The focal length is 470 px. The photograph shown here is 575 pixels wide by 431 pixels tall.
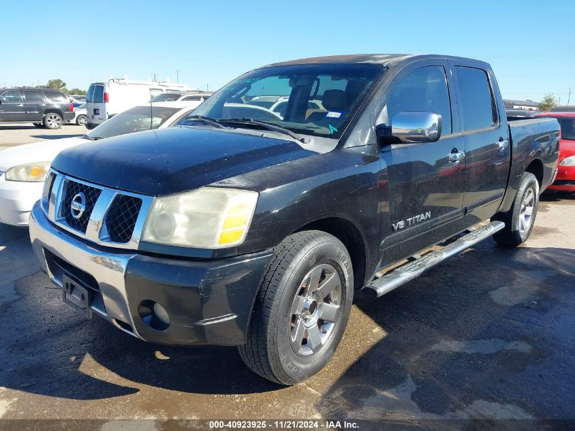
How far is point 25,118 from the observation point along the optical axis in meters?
20.3

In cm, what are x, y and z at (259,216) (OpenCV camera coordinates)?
(-13, 0, 224)

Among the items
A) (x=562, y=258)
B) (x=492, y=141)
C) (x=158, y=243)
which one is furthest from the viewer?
(x=562, y=258)

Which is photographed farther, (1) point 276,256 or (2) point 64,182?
(2) point 64,182

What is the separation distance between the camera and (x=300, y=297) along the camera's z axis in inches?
100

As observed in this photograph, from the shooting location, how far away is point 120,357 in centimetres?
293

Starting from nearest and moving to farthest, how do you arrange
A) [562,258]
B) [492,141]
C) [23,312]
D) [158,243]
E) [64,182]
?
[158,243]
[64,182]
[23,312]
[492,141]
[562,258]

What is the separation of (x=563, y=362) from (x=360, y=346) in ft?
4.19

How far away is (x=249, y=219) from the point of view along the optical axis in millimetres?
2217

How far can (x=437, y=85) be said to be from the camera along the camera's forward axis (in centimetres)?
368

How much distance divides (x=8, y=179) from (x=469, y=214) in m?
4.43

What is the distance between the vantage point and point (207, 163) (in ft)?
7.86

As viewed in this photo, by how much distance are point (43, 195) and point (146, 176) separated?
1185mm

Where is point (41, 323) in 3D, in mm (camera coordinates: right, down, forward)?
(-1750, 767, 3356)

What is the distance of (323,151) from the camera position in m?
2.75

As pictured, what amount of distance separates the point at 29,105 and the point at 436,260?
839 inches

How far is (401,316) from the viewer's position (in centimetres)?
358

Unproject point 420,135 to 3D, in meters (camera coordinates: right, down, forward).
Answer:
(0.80, -0.48, 2.83)

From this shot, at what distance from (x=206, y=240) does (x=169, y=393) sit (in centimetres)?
100

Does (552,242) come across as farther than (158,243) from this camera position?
Yes

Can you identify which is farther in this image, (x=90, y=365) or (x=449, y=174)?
(x=449, y=174)

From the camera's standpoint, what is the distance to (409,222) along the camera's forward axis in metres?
3.27

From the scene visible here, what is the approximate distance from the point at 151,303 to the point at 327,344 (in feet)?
3.63
